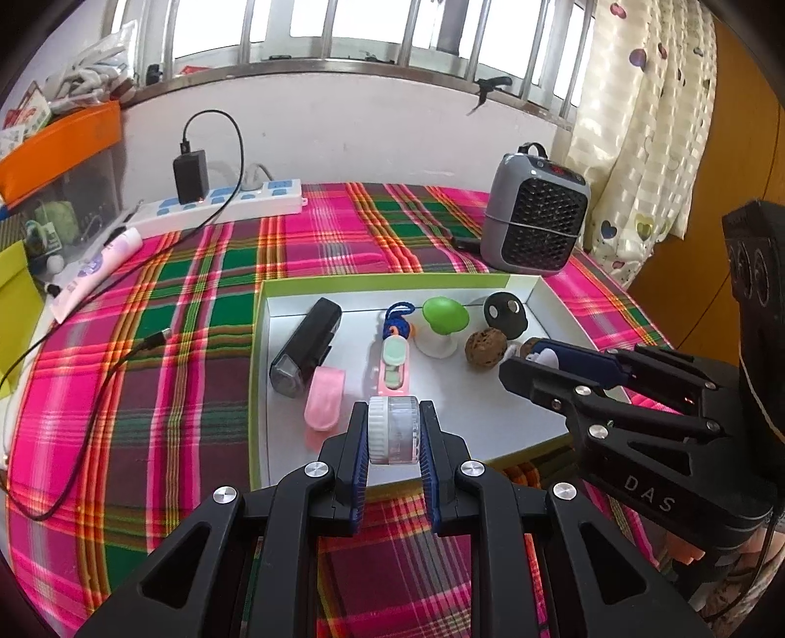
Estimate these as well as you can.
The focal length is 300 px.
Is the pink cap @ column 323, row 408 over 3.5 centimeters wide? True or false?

false

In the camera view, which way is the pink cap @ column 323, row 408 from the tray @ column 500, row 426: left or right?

left

